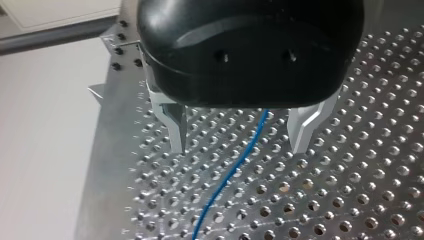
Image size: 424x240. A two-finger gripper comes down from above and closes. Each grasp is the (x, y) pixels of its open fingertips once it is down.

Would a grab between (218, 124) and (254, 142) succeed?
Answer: No

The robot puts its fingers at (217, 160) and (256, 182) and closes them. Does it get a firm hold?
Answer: No

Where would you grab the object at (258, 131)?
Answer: [[235, 125], [288, 120]]

